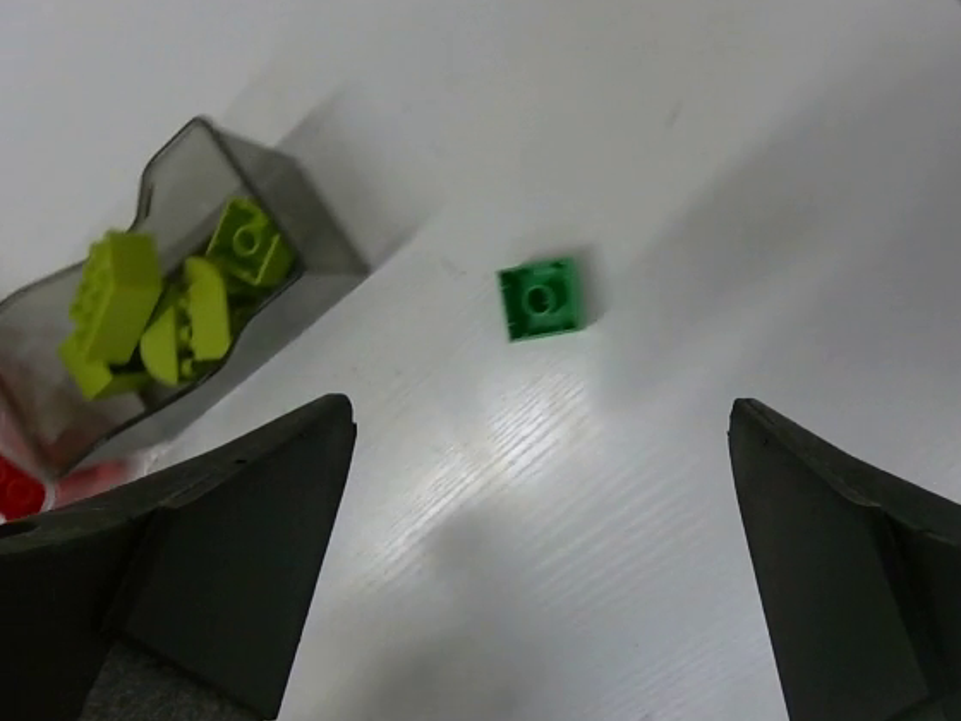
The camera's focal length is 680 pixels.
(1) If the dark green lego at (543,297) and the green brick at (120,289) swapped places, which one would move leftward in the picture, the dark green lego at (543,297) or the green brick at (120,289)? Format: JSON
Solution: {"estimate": "the dark green lego"}
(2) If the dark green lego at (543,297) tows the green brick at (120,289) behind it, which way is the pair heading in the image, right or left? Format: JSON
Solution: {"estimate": "right"}
